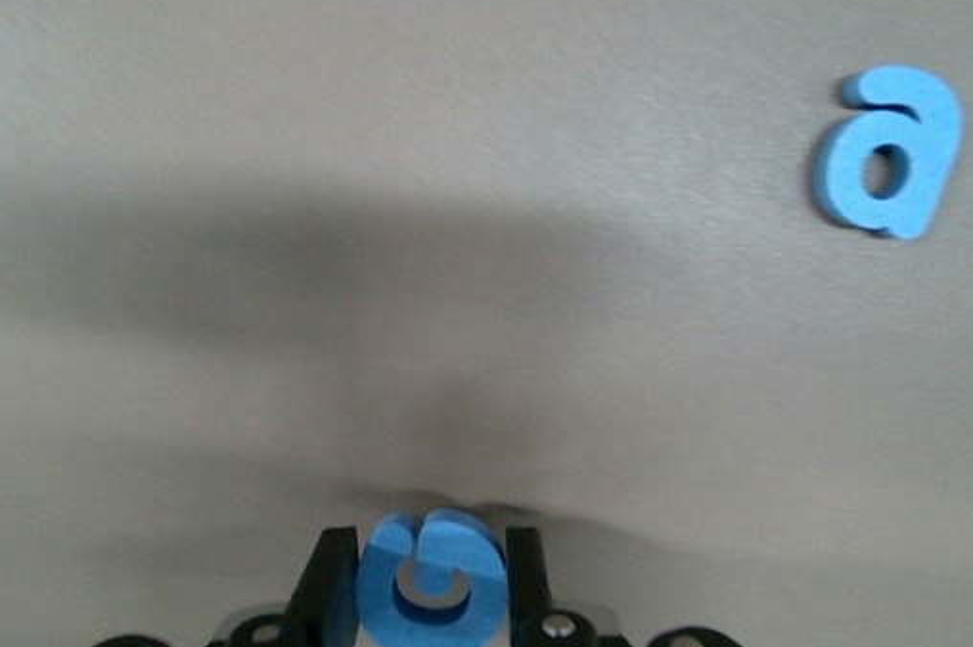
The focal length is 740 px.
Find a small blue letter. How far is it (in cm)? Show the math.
Position in the image: (910, 121)
Opposite edges: (861, 227), (919, 71)
Apparent size = √((919 − 861)² + (227 − 71)²) = 166 px
Real size ≈ 3.3 cm
Depth = focal length × real size / apparent size = 740 × 3.3 / 166 = 14.7 cm
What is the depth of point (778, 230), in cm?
15.7
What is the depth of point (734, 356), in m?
0.160
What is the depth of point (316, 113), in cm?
15.8
